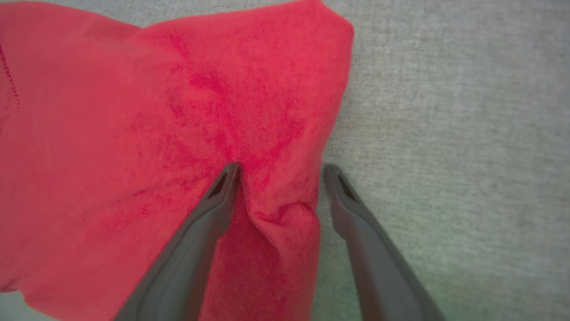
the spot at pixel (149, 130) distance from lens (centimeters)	10.8
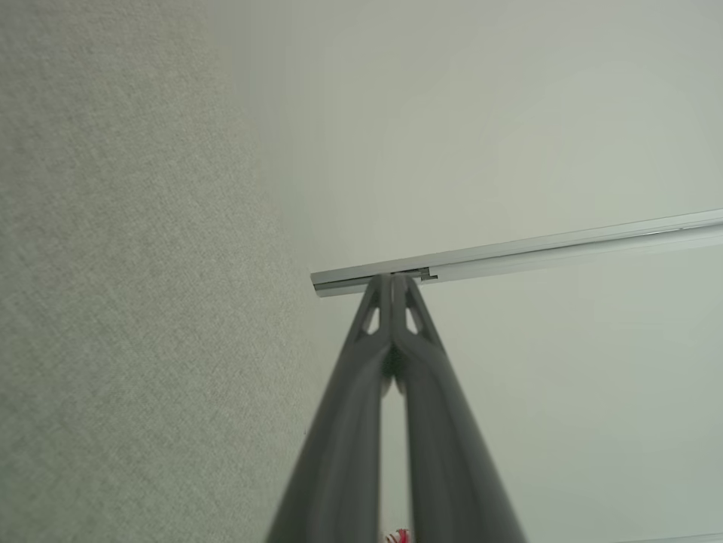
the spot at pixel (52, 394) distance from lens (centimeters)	15.5
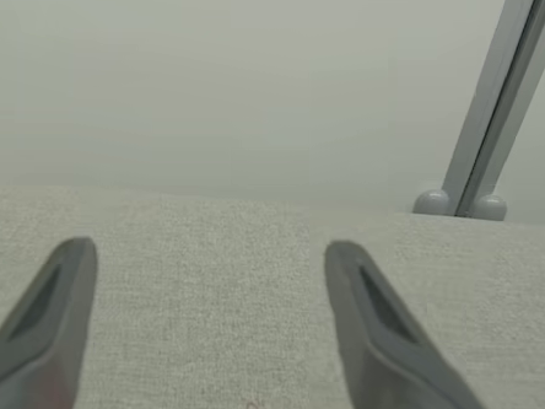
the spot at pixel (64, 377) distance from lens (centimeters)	8.0
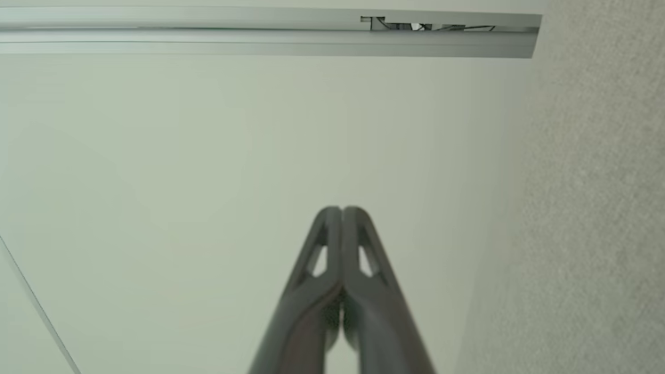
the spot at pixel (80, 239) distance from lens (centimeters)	93.7
